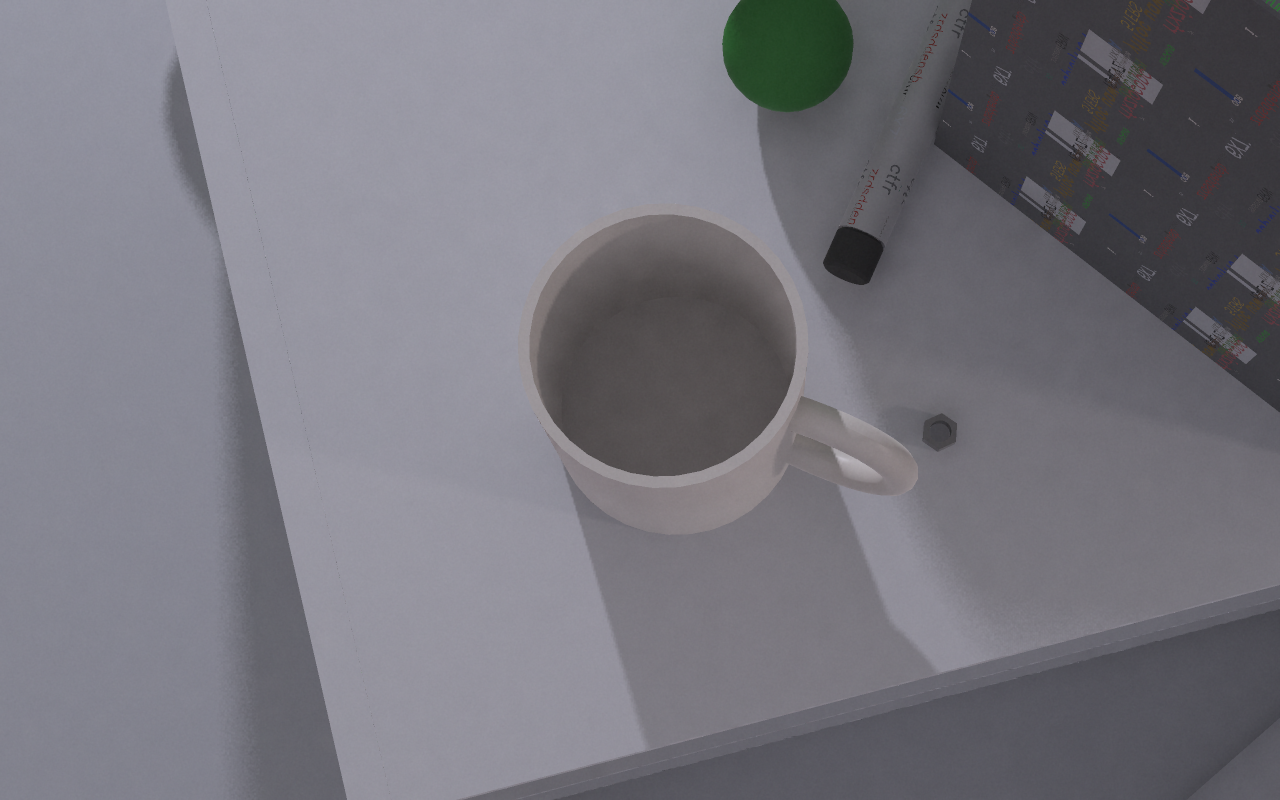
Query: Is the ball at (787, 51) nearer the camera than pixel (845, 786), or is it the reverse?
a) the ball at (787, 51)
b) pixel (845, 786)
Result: a) the ball at (787, 51)
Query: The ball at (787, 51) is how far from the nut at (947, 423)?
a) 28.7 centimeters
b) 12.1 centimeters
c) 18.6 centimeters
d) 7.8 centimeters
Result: b) 12.1 centimeters
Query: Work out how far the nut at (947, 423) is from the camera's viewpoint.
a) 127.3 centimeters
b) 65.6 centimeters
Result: b) 65.6 centimeters
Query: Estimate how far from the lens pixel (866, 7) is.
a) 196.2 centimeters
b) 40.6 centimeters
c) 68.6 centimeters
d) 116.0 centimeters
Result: c) 68.6 centimeters
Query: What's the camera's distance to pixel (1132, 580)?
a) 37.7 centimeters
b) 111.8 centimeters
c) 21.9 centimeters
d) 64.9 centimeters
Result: d) 64.9 centimeters
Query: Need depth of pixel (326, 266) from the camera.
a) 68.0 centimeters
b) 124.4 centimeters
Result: a) 68.0 centimeters
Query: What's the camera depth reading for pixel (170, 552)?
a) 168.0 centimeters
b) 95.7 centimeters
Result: b) 95.7 centimeters
